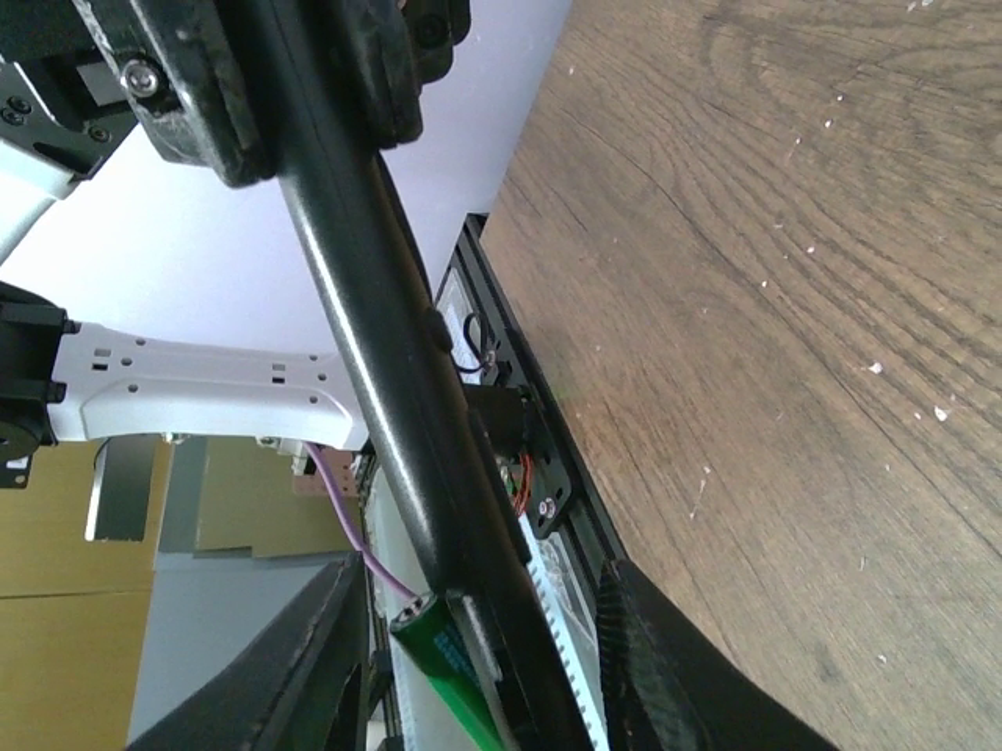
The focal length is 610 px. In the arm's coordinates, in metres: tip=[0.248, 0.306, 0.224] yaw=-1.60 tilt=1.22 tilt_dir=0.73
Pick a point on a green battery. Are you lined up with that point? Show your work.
Green battery: pixel (446, 667)
Going straight down, the gripper lands at: (508, 595)
Gap right in the picture ≈ 0.000 m
Gap up in the picture ≈ -0.010 m
Picture right, in the arm's axes = (cos(yaw), sin(yaw)) = (cos(-1.60), sin(-1.60)) = (-0.029, -1.000)
Picture up, in the arm's axes = (-sin(yaw), cos(yaw)) = (1.000, -0.029)
Move = gap right × picture right + gap up × picture up = 0.000 × (-0.029, -1.000) + (-0.010) × (1.000, -0.029) = (-0.010, 0.000) m
New position = tip + move = (0.248, 0.306) + (-0.010, 0.000) = (0.238, 0.306) m
Distance to move = √((-0.010)² + 0.000²) = 0.010 m
Lined up (within 0.02 m)? 0.010 < 0.02, so yes
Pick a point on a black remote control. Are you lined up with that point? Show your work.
Black remote control: pixel (393, 346)
Going straight down, the gripper lands at: (508, 595)
Gap right in the picture ≈ 0.016 m (measured in the arm's xy plane; from this camera angle, the point appears left of the landing spot)
Gap up in the picture ≈ 0.031 m
Picture right, in the arm's axes = (cos(yaw), sin(yaw)) = (cos(-1.60), sin(-1.60)) = (-0.029, -1.000)
Picture up, in the arm's axes = (-sin(yaw), cos(yaw)) = (1.000, -0.029)
Move = gap right × picture right + gap up × picture up = 0.016 × (-0.029, -1.000) + 0.031 × (1.000, -0.029) = (0.031, -0.017) m
New position = tip + move = (0.248, 0.306) + (0.031, -0.017) = (0.279, 0.289) m
Distance to move = √(0.031² + (-0.017)²) = 0.035 m
Lined up (within 0.02 m)? 0.035 ≥ 0.02, so no
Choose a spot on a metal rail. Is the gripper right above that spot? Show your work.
Metal rail: pixel (569, 449)
Going straight down, the gripper lands at: (508, 595)
Gap right in the picture ≈ -0.307 m (measured in the arm's xy plane; from this camera angle, the point appears right of the landing spot)
Gap up in the picture ≈ 0.095 m
Picture right, in the arm's axes = (cos(yaw), sin(yaw)) = (cos(-1.60), sin(-1.60)) = (-0.029, -1.000)
Picture up, in the arm's axes = (-sin(yaw), cos(yaw)) = (1.000, -0.029)
Move = gap right × picture right + gap up × picture up = -0.307 × (-0.029, -1.000) + 0.095 × (1.000, -0.029) = (0.104, 0.304) m
New position = tip + move = (0.248, 0.306) + (0.104, 0.304) = (0.352, 0.610) m
Distance to move = √(0.104² + 0.304²) = 0.321 m
Lined up (within 0.02 m)? 0.321 ≥ 0.02, so no
